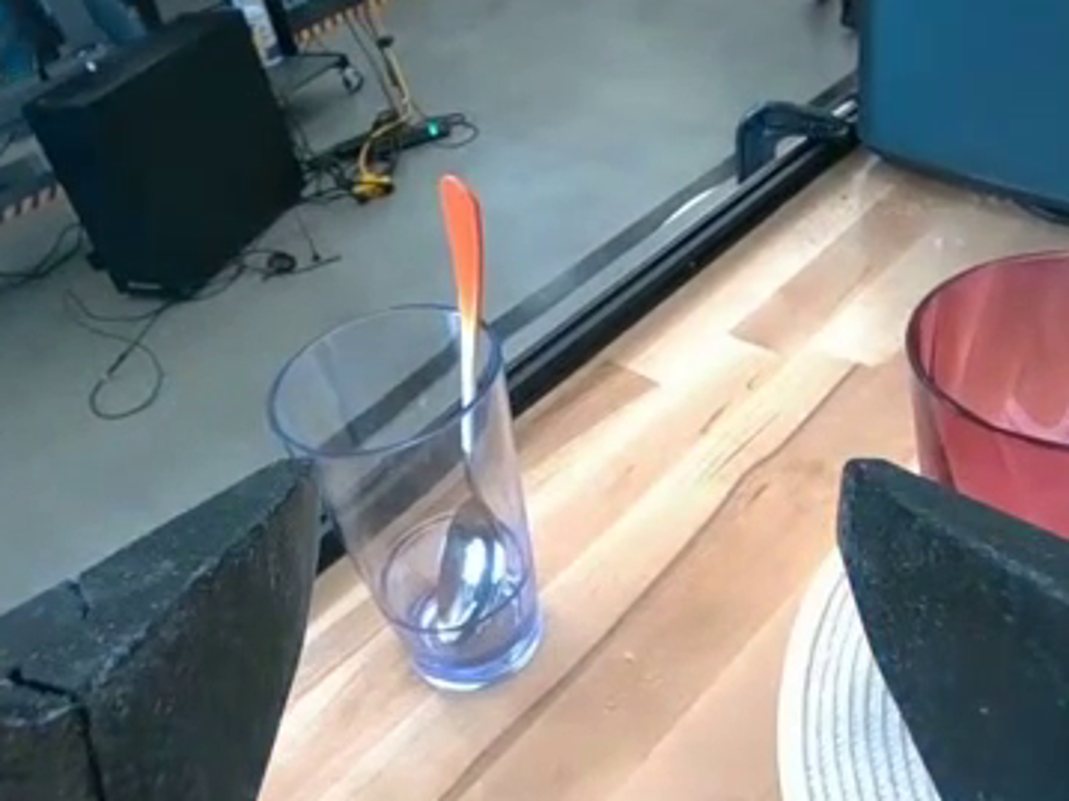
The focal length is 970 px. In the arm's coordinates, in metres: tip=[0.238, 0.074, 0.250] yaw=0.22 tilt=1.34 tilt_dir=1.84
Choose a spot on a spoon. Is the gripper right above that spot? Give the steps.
Spoon: pixel (463, 430)
Where the gripper would land: below the picture
Offset right in the picture ≈ -0.045 m
Offset up in the picture ≈ 0.173 m
Picture right, in the arm's axes = (cos(yaw), sin(yaw)) = (cos(0.22), sin(0.22)) = (0.976, 0.218)
Picture up, in the arm's axes = (-sin(yaw), cos(yaw)) = (-0.218, 0.976)
Move = offset right * picture right + offset up * picture up = -0.045 * (0.976, 0.218) + 0.173 * (-0.218, 0.976) = (-0.082, 0.159) m
Goal = tip + move = (0.238, 0.074) + (-0.082, 0.159) = (0.156, 0.233) m
Length of the move = sqrt((-0.082)^2 + 0.159^2) = 0.179 m
Lined up (within 0.02 m)? 0.179 >= 0.02, so no
